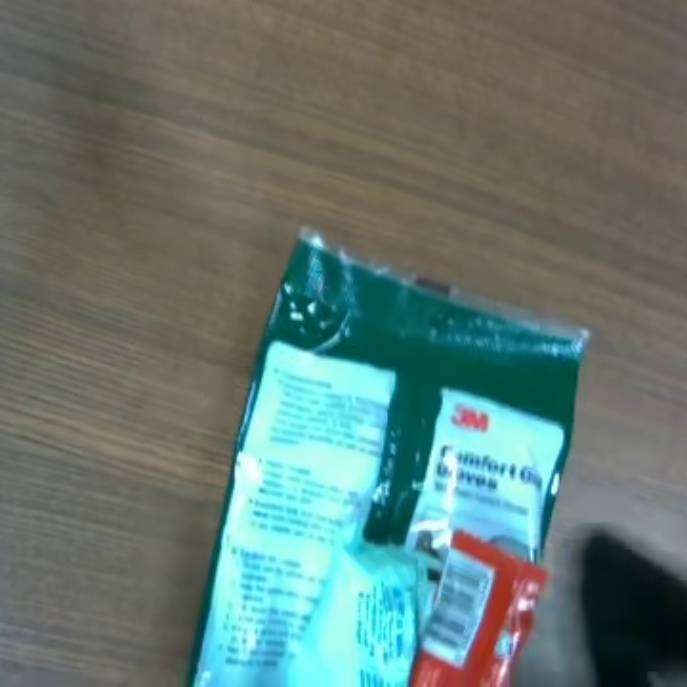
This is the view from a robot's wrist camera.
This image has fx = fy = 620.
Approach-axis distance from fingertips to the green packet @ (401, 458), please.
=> About 0.123 m.
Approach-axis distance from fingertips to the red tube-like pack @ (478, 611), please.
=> About 0.068 m.
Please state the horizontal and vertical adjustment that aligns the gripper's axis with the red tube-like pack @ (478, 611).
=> Right by 0.068 m / down by 0.090 m.
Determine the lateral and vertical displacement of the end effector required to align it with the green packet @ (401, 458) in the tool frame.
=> Right by 0.052 m / down by 0.071 m.
